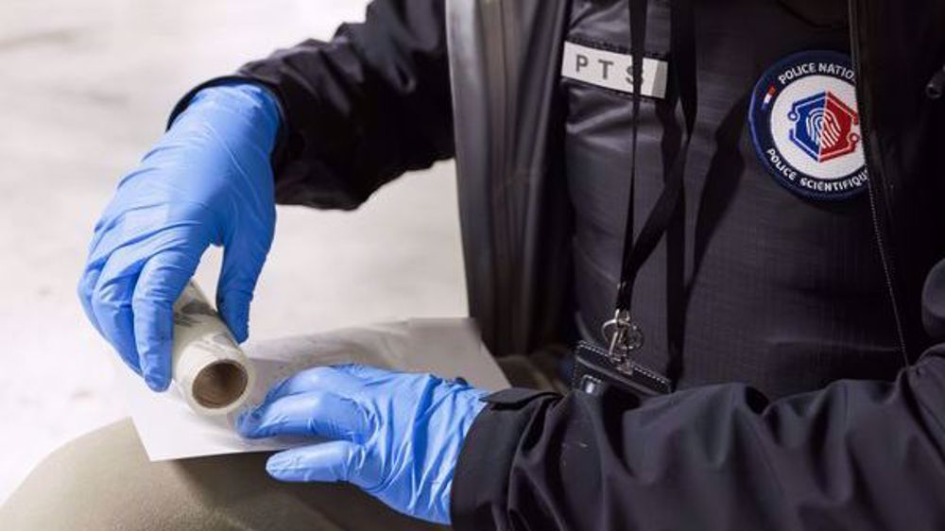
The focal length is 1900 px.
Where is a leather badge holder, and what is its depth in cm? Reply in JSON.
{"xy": [614, 374], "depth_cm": 135.6}
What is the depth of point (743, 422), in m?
1.151
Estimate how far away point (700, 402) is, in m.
1.173
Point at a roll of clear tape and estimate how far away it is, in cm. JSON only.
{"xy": [207, 357], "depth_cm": 125.9}
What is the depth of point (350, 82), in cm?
151.7
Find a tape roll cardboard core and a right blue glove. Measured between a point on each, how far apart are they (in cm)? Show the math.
Tape roll cardboard core: at (219, 385), depth ≈ 127.9 cm
Right blue glove: at (183, 225), depth ≈ 135.9 cm
Gap across the image ≈ 11.5 cm
Depth gap = 135.9 − 127.9 = 8.0 cm
Total distance = √(gap across the image² + depth gap²) = √(11.5² + 8.0²) = 14.0 cm
